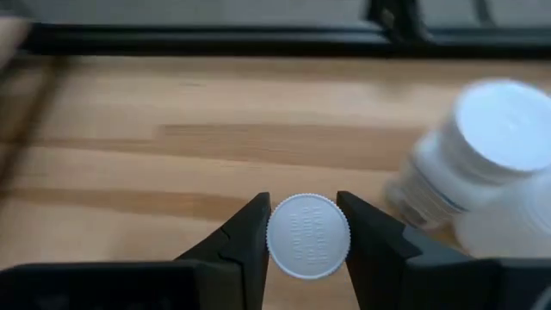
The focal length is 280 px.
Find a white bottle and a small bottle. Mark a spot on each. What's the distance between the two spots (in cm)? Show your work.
White bottle: pixel (469, 150), depth ≈ 10.2 cm
Small bottle: pixel (309, 237), depth ≈ 8.4 cm
Offset in the image plane ≈ 6.6 cm
Depth offset = 10.2 − 8.4 = 1.8 cm
Total distance = √(offset in the image plane² + depth offset²) = √(6.6² + 1.8²) = 6.8 cm
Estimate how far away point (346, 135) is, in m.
0.200
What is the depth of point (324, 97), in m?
0.216
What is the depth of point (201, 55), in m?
0.247
